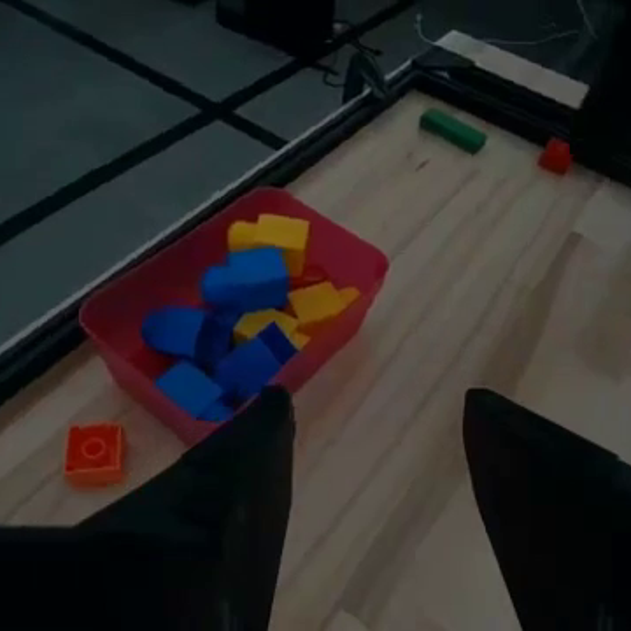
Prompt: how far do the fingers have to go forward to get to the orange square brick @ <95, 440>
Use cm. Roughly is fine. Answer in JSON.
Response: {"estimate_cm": 20}

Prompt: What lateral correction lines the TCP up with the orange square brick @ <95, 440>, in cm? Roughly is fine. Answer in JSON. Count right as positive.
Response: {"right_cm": -16}

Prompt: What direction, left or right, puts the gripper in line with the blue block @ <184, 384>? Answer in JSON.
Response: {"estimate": "left"}

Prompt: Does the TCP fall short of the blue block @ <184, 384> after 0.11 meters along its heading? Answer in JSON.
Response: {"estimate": true}

